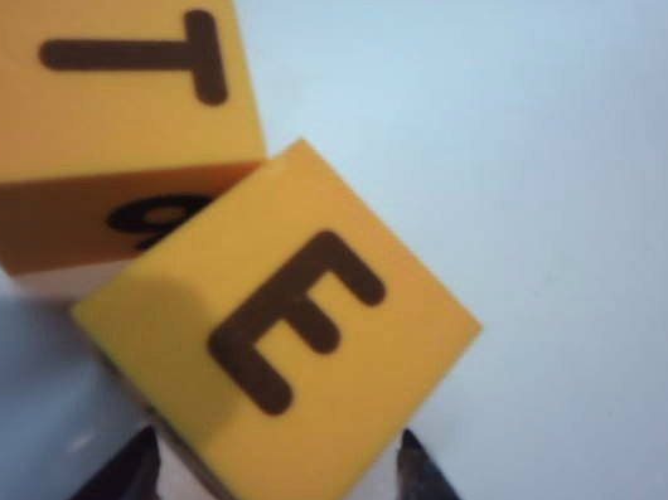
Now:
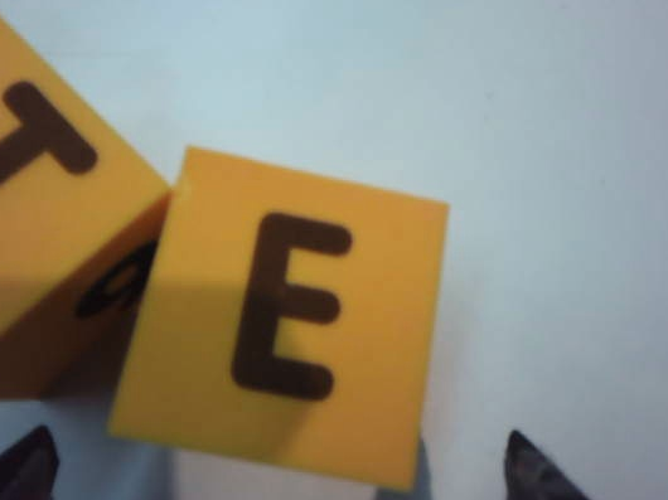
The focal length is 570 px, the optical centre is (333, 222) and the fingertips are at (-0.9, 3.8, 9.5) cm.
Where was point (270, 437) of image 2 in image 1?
[203, 417]
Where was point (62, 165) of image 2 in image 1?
[194, 88]
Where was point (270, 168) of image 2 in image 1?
[354, 196]
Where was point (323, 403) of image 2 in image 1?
[269, 419]
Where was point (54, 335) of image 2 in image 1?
[77, 222]
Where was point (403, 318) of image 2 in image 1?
[388, 394]
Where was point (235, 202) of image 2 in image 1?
[308, 203]
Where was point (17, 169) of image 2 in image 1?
[158, 69]
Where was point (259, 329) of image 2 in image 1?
[256, 317]
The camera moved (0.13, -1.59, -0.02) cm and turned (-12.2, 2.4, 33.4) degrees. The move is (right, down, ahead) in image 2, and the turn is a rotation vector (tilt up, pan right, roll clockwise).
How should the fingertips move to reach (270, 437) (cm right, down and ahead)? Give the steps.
In image 1: (203, 417)
Lens distortion: small
With the camera's turn undone = (203, 417) rotated by (12.2, -2.4, -33.4) degrees = (277, 339)
Disparity in y = 339 - 437 = -98 px
Pixels from centre = 339 - 222 = 117 px
Depth = (focal length * move down - pixels from centre * move ahead) / disparity = (570 * (-1.59) - 117 * (-0.02)) / (-98) = (-906.3 - (-2.34)) / (-98) = -903.96 / (-98) = 9.2 cm
Right of the camera = (x - centre x) * depth / focal length = (270 - 333) * 9.2 / 570 = -1.0 cm
Down from the camera = (y - centre y) * depth / focal length = (437 - 222) * 9.2 / 570 = 3.5 cm
Offset = (right, down, depth) - fingertips = (-1.0, 3.5, 9.2) - (-0.9, 3.8, 9.5) = (-0.1, -0.3, -0.3) cm
Would the fingertips close on that exact spot? yes
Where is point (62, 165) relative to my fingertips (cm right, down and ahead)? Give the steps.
In image 1: (194, 88)
Lens distortion: small
With the camera's turn undone = (194, 88) rotated by (12.2, -2.4, -33.4) degrees = (70, 72)
Disparity in y = 72 - 165 = -93 px
Pixels from centre = 72 - 222 = -150 px
Depth = (focal length * move down - pixels from centre * move ahead) / disparity = (570 * (-1.59) - (-150) * (-0.02)) / (-93) = (-906.3 - 3) / (-93) = -909.3 / (-93) = 9.8 cm
Right of the camera = (x - centre x) * depth / focal length = (62 - 333) * 9.8 / 570 = -4.7 cm
Down from the camera = (y - centre y) * depth / focal length = (165 - 222) * 9.8 / 570 = -1.0 cm
Offset = (right, down, depth) - fingertips = (-4.7, -1.0, 9.8) - (-0.9, 3.8, 9.5) = (-3.8, -4.8, 0.3) cm
Would the fingertips close on that exact spot? no
